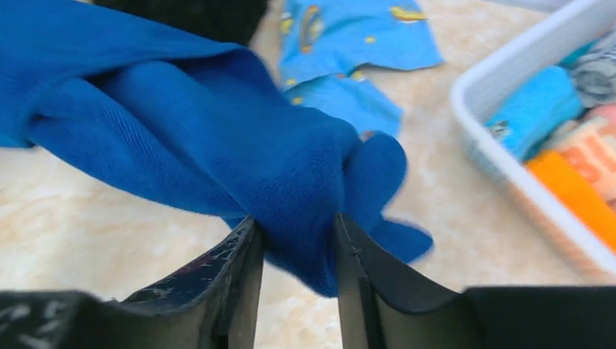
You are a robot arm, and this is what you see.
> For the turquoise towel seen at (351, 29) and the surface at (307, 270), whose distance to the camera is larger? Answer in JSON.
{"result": "turquoise towel seen at (351, 29)"}
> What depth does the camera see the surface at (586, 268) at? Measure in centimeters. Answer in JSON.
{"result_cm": 35.9}
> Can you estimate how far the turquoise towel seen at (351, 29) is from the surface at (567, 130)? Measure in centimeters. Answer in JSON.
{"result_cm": 28.1}
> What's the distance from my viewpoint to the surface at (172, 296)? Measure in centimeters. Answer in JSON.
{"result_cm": 7.3}
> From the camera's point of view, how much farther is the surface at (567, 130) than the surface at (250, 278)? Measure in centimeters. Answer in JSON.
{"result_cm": 26.5}
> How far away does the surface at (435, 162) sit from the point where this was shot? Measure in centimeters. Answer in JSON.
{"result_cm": 44.8}
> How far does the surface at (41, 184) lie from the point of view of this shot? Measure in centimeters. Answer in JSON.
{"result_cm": 46.0}
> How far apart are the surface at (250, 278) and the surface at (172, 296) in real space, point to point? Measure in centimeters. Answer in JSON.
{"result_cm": 5.4}
